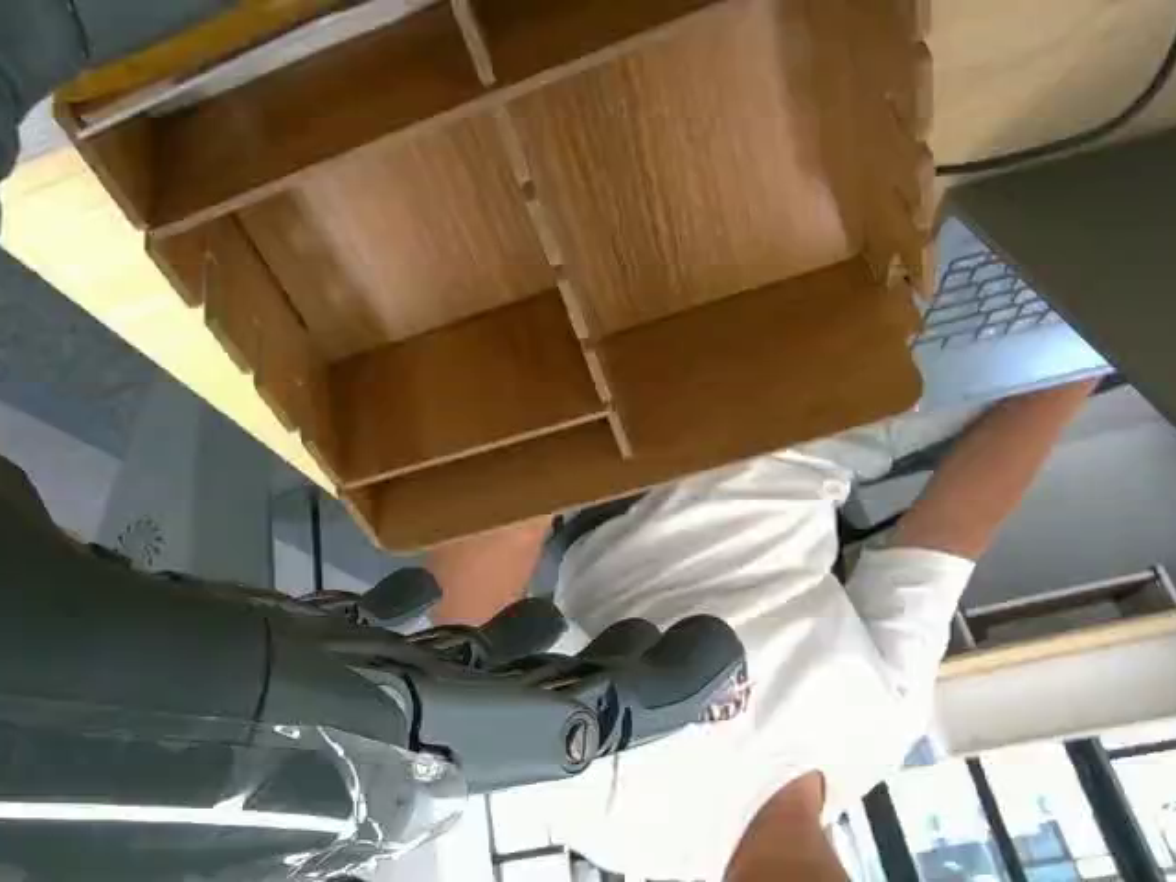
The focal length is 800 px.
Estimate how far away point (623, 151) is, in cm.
25.3
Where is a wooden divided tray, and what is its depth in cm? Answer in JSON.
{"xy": [634, 331], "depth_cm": 29.6}
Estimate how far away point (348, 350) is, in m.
0.30
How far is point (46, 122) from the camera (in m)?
0.24
